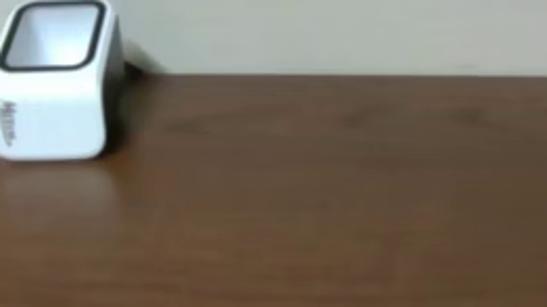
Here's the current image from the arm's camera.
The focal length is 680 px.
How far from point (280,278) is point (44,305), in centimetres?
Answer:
12.9 centimetres
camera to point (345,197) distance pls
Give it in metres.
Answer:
0.440 metres
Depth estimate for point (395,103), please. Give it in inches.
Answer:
22.0 inches
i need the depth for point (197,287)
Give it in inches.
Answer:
14.5 inches
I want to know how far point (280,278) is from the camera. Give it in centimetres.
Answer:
37.3 centimetres
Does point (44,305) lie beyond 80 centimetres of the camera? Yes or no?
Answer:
no
